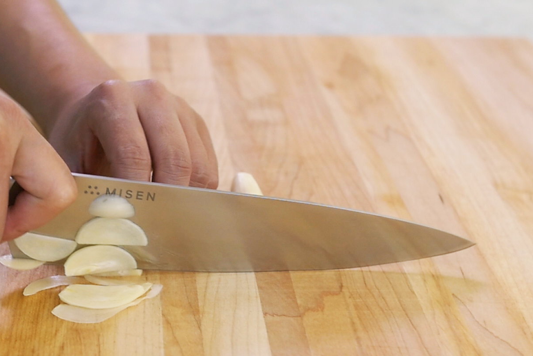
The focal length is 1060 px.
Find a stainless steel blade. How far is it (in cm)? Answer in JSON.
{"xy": [251, 230], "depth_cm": 45.4}
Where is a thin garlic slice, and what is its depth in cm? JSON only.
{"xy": [99, 313], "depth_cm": 44.6}
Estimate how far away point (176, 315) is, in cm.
44.7
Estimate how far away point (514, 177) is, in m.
0.541
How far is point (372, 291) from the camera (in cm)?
46.1
